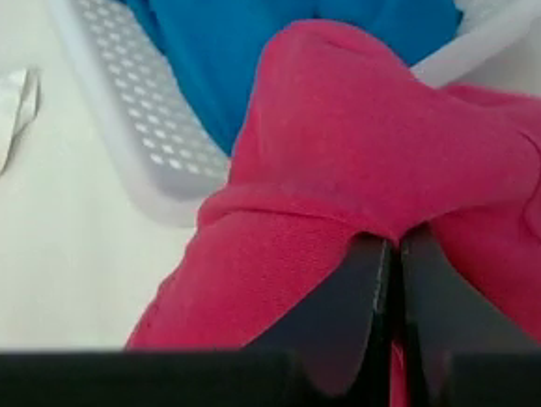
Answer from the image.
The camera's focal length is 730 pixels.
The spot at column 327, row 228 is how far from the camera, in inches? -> Somewhere near 5 inches.
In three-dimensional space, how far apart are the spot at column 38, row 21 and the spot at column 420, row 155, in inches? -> About 19 inches, straight-line.
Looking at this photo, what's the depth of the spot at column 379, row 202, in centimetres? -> That's 13 centimetres.
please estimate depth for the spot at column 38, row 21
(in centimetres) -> Around 57 centimetres.
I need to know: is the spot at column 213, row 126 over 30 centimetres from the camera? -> yes
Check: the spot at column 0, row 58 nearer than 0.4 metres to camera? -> no
